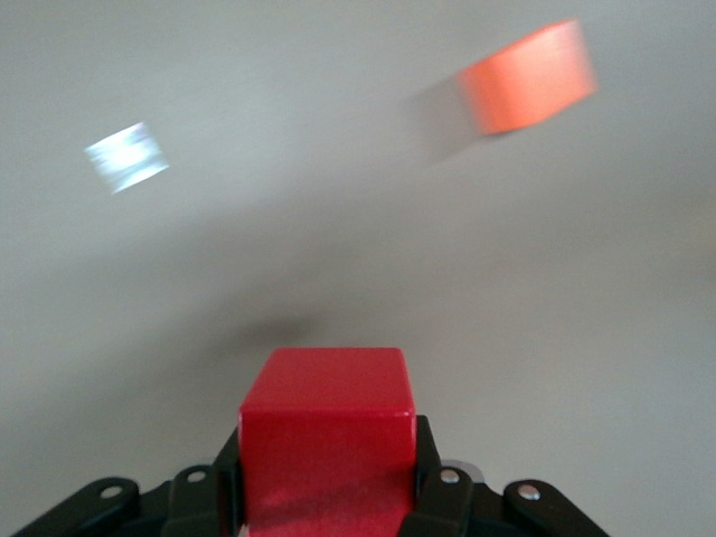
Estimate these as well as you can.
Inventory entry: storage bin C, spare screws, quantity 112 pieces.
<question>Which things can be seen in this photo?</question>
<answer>Red block, orange block, shiny silvery square, black gripper</answer>
<question>Can you tell how far point column 216, row 520 is from the camera (inches)? Return JSON.</question>
<answer>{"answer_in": 4}</answer>
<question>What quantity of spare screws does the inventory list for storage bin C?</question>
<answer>112 pieces</answer>
<question>Judging by depth only, is point column 26, row 290 nearer to the viewer than point column 666, row 269? Return JSON.</question>
<answer>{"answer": true}</answer>
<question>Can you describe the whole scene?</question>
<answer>A black gripper at the bottom of the view holds a red block above a plain grey surface. An orange block lies on the surface at the upper right, and a small shiny silvery square lies at the upper left. The items on the surface look blurred.</answer>
<question>How far off is the red block at column 326, row 430 from whoever took this picture (inches)? Return JSON.</question>
<answer>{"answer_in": 5}</answer>
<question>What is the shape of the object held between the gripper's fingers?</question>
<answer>It is a box-like block with flat faces.</answer>
<question>Give me the range from the camera to point column 320, row 199. (in inches) Return JSON.</question>
<answer>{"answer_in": 12}</answer>
